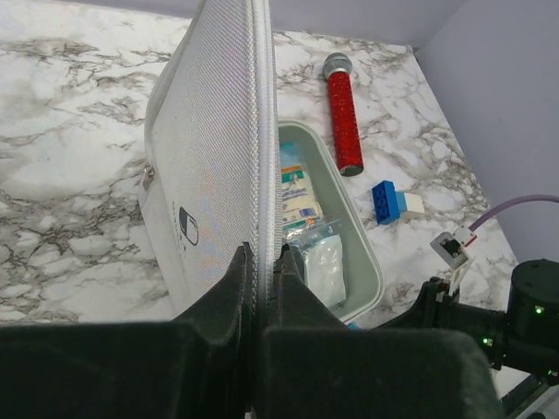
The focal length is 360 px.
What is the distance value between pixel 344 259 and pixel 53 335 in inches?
18.48

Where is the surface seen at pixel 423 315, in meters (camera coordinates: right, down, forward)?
(0.166, 0.122, 0.408)

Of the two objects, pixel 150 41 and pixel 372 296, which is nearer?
pixel 372 296

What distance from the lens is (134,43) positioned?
505 mm

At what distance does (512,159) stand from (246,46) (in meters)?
0.749

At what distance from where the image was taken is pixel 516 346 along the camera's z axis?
13.96 inches

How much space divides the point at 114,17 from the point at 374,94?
460mm

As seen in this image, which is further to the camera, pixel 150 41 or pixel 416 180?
pixel 416 180

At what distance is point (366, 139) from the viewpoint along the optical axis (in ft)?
2.098

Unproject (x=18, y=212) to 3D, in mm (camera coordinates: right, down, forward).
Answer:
(-263, 3, 367)

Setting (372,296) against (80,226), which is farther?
(372,296)

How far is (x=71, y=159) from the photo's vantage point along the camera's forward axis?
1.340 feet

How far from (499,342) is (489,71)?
0.603 m

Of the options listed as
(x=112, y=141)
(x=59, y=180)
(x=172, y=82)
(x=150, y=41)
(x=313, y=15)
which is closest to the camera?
(x=172, y=82)

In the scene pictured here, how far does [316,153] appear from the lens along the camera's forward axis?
0.498m

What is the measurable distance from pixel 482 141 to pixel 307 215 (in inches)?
20.68

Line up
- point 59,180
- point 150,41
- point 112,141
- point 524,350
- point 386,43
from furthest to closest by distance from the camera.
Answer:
point 386,43 → point 150,41 → point 112,141 → point 59,180 → point 524,350

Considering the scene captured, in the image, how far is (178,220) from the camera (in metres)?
0.192

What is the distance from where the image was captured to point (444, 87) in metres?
0.829

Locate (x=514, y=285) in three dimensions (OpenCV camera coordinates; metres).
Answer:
(0.222, 0.072, 0.333)

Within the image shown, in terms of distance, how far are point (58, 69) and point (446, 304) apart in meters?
0.533

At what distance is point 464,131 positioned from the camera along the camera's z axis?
31.43 inches

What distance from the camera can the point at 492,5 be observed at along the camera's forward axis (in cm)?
71.5
